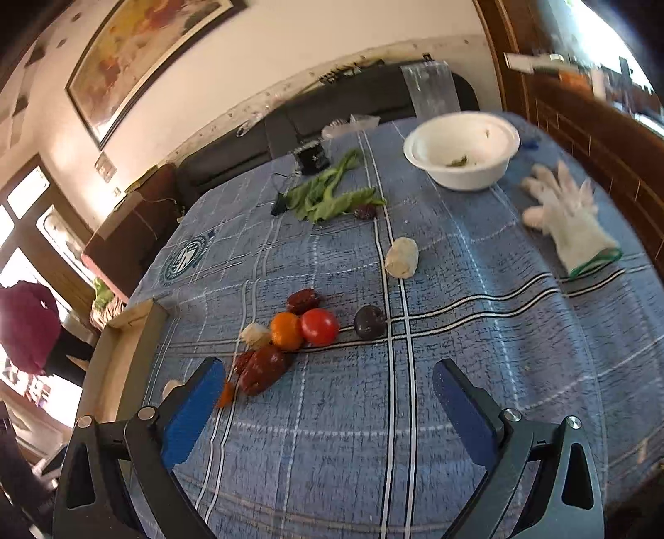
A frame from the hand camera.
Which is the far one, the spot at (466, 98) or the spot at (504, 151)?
The spot at (466, 98) is the more distant one.
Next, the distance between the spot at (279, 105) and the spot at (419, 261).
I get 133.4 centimeters.
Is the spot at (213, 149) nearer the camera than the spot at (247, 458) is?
nope
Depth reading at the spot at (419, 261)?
The camera is 22.4 centimeters from the spot at (419, 261).
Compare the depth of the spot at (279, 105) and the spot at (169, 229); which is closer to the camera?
The spot at (279, 105) is nearer.
